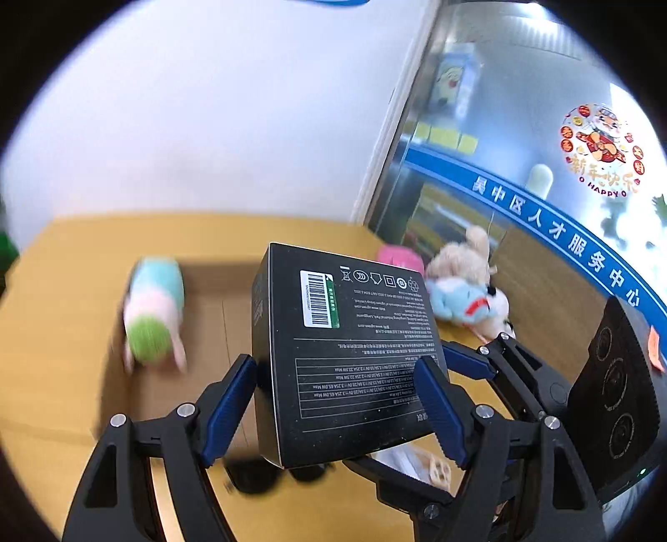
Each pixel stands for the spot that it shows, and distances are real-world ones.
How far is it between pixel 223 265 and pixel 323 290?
1.397 feet

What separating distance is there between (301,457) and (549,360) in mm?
807

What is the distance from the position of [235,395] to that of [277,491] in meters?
0.264

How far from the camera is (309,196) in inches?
39.73

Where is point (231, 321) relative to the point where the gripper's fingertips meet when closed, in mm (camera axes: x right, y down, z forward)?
(-196, 29, 337)

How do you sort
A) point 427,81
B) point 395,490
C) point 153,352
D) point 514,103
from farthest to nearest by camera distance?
point 427,81, point 514,103, point 153,352, point 395,490

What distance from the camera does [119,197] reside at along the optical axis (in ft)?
2.136

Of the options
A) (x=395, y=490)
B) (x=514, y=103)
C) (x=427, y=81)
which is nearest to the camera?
(x=395, y=490)

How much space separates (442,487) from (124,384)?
0.502m

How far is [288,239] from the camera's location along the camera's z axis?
0.836m

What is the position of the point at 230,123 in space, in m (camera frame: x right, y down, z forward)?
(-0.349, -0.564, 0.701)

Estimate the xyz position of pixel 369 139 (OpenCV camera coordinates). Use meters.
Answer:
(0.151, -0.625, 0.943)

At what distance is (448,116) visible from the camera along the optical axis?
0.775 m

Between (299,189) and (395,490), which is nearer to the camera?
(395,490)

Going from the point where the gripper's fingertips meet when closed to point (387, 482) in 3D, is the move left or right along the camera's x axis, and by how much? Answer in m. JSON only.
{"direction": "right", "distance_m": 0.028}

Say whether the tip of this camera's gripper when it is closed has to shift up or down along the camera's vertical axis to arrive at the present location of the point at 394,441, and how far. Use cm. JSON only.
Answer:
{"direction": "down", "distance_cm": 3.9}

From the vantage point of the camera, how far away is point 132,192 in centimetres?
67.2

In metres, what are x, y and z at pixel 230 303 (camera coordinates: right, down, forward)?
(-0.212, 0.031, 0.505)

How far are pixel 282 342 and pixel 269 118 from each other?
91.0 cm

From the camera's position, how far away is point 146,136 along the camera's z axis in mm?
583

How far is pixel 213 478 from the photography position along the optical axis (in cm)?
23.3

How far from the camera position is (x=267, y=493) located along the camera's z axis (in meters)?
0.240

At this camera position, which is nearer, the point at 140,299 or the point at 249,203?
the point at 140,299

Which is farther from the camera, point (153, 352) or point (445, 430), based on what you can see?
point (153, 352)

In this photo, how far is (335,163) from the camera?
3.156ft

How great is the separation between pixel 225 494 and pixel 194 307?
35.5cm

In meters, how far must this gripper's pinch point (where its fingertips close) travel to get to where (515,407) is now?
0.138
